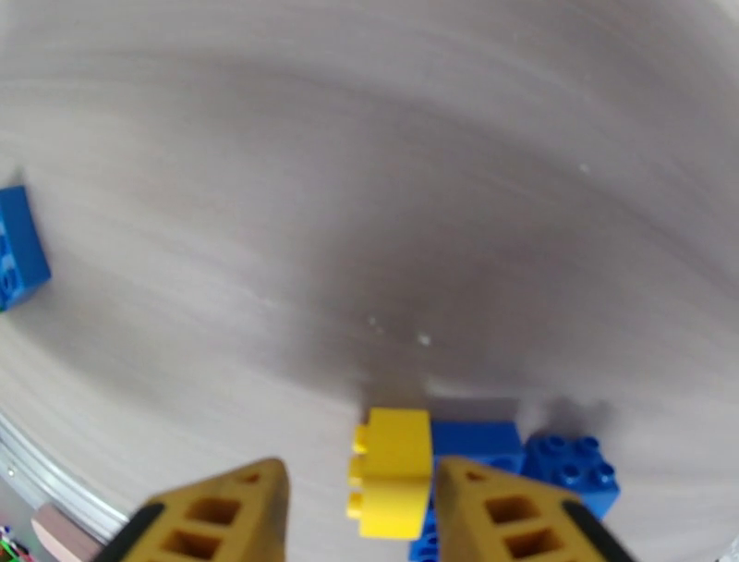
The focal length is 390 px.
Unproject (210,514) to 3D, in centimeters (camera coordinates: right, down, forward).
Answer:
(-3.5, 5.2, 6.9)

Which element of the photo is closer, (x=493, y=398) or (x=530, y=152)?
(x=530, y=152)

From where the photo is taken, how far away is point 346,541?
14.8cm

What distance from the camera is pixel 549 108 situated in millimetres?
92

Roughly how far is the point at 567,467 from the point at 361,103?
0.418ft

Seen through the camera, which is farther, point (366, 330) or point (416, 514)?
point (366, 330)

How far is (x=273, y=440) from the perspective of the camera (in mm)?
132

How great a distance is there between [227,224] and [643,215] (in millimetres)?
131

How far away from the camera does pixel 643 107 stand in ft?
0.284

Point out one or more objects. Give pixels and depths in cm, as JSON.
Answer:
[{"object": "yellow brick", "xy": [393, 471], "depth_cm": 9.4}]

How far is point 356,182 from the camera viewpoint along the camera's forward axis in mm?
104

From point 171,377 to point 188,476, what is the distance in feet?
0.183

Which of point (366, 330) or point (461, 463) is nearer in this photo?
point (461, 463)

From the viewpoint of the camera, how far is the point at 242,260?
0.372ft

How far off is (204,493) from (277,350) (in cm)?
5.9

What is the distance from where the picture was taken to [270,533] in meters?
0.067

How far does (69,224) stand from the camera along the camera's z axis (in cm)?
11.6

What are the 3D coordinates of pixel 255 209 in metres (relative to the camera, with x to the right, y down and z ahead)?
(-0.032, -0.022, 0.109)
